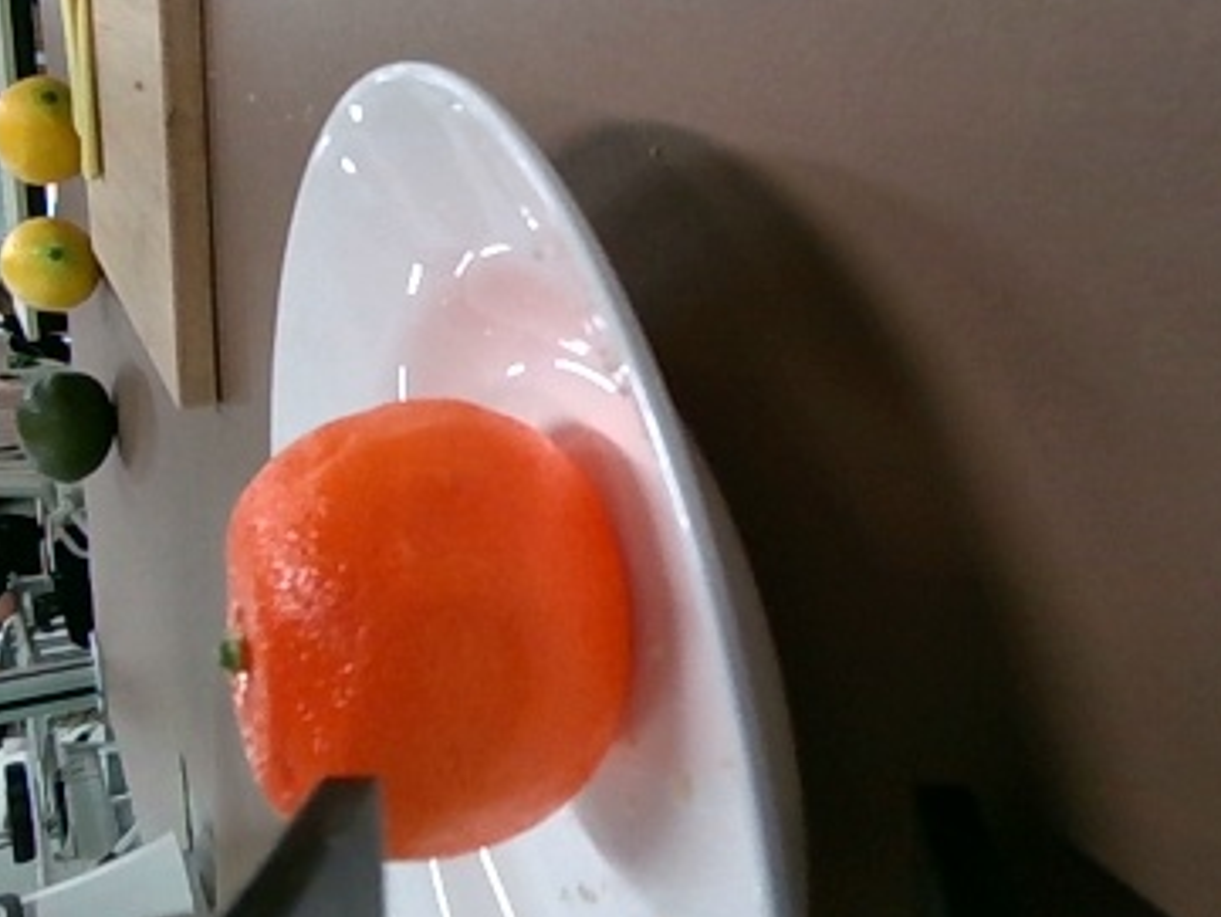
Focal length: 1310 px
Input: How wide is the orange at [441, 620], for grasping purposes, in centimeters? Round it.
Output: roughly 6 centimeters
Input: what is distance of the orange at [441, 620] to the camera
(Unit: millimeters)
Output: roughly 185 millimeters
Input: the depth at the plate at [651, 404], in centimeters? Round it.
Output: roughly 14 centimeters
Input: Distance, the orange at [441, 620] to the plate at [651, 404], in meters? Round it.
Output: roughly 0.07 meters
